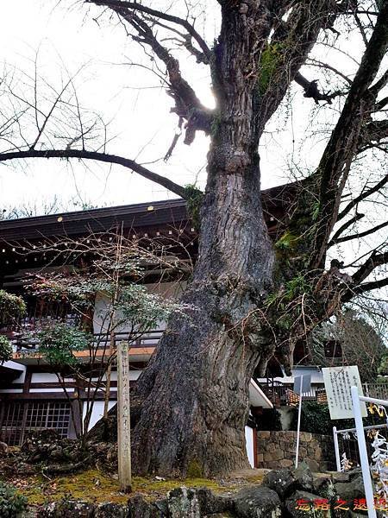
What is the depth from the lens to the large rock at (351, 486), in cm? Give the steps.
Edges: (336, 492), (363, 485)
True size parallel to the image plane ≈ 18.2 cm
Apparent size = sqrt((363 - 336)^2 + (492 - 485)^2) = 28 px
Focal length ≈ 420 px
Distance = focal length * true size / apparent size = 420 * 18.2 / 28 = 273.0 cm
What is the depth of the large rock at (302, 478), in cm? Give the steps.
Edges: (299, 463), (311, 491)
True size parallel to the image plane ≈ 20.3 cm
Apparent size = sqrt((311 - 299)^2 + (491 - 463)^2) = 30 px
Distance = focal length * true size / apparent size = 420 * 20.3 / 30 = 284.2 cm
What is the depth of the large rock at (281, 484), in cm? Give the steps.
Edges: (268, 471), (294, 491)
True size parallel to the image plane ≈ 20.7 cm
Apparent size = sqrt((294 - 268)^2 + (491 - 471)^2) = 33 px
Distance = focal length * true size / apparent size = 420 * 20.7 / 33 = 263.5 cm
